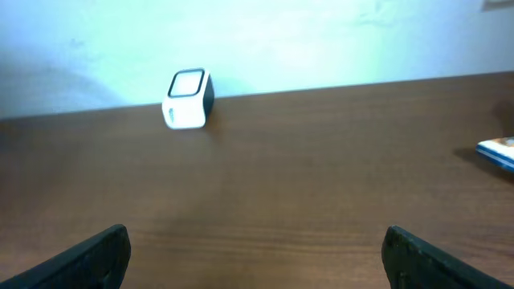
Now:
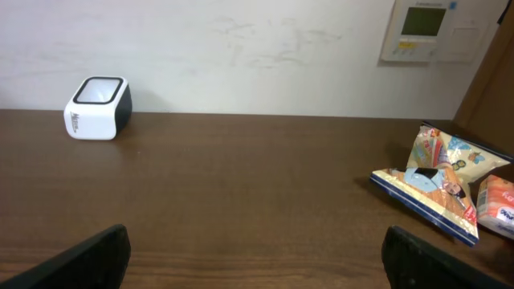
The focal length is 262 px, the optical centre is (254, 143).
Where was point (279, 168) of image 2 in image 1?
[365, 144]
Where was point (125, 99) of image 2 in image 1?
[208, 89]
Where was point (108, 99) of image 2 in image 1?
[195, 91]
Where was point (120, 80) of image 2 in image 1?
[203, 71]
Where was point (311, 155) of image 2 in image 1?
[399, 126]
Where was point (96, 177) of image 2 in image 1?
[197, 161]
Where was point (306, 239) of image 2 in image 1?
[402, 217]
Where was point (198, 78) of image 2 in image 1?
[272, 58]
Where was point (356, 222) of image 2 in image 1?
[460, 199]
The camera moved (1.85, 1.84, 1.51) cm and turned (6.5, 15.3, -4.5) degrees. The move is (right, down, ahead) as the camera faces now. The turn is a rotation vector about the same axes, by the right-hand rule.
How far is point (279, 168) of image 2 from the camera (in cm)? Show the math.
Match in image 1: (365, 144)
Lens distortion: small
With the camera's turn undone = (365, 144) rotated by (-6.5, -15.3, 4.5) degrees = (288, 178)
Parallax in y = 178 − 168 = 10 px
Pixels from centre = 178 − 143 = 35 px
Depth = (focal length × move down − pixels from centre × move ahead) ÷ parallax = (262 × 1.84 − 35 × 1.51) ÷ 10 = (482.08 − 52.85) ÷ 10 = 429.23 ÷ 10 = 42.9 cm
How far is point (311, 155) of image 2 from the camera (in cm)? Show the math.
Match in image 1: (399, 126)
Lens distortion: small
With the camera's turn undone = (399, 126) rotated by (-6.5, -15.3, 4.5) degrees = (317, 164)
Parallax in y = 164 − 155 = 9 px, too small to triangulate
Estimated depth ≈ 48.1 cm
